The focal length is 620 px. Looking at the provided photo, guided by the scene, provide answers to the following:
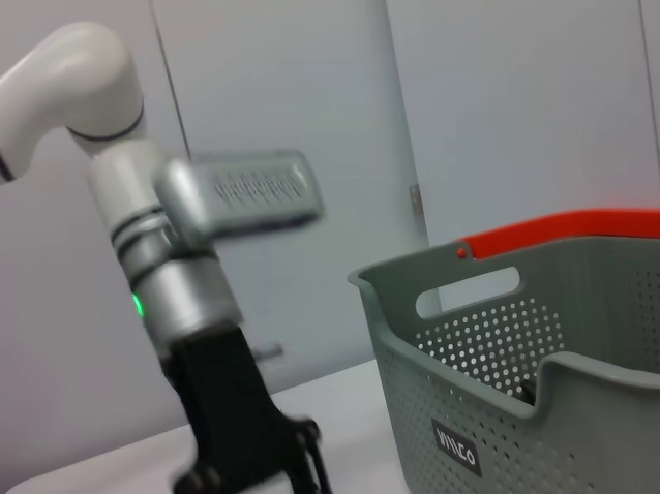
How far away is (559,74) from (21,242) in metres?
0.70

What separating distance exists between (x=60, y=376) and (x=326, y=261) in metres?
0.36

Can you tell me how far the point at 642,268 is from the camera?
1.797 ft

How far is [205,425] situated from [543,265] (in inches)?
14.41

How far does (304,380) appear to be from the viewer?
34.45 inches

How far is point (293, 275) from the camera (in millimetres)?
848

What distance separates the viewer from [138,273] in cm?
43.2

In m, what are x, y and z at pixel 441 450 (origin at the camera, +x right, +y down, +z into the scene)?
(0.075, 0.137, 0.422)

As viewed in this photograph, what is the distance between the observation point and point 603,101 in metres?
0.79

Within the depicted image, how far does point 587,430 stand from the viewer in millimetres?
273

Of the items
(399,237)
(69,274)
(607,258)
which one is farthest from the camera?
(399,237)

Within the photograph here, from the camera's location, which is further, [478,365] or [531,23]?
[531,23]

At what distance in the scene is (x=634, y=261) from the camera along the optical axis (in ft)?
1.82

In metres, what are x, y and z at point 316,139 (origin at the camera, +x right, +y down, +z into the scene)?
(-0.018, -0.143, 0.828)

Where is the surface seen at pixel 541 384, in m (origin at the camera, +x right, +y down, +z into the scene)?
(0.097, 0.063, 0.287)

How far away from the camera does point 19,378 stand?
29.93 inches

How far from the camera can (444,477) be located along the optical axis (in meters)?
0.43

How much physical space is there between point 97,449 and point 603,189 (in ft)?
2.43

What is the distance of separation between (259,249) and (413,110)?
0.27 meters

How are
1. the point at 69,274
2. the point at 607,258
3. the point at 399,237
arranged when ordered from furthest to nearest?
the point at 399,237 → the point at 69,274 → the point at 607,258

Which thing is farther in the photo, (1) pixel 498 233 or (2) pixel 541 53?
(2) pixel 541 53

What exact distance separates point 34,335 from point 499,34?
68.5cm
